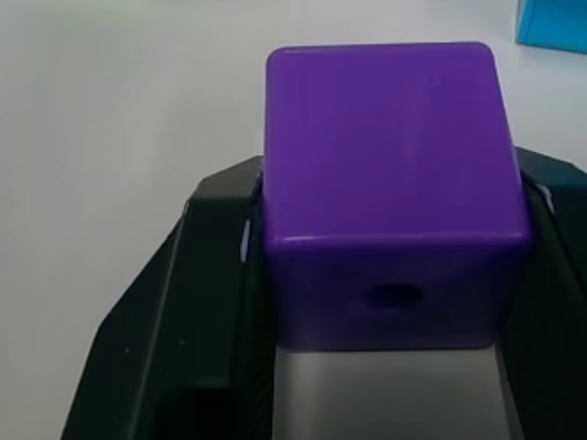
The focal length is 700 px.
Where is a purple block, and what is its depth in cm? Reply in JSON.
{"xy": [393, 202], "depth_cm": 7.3}
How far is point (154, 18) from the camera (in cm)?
14.0
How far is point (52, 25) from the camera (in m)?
0.14
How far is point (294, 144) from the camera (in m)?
0.08
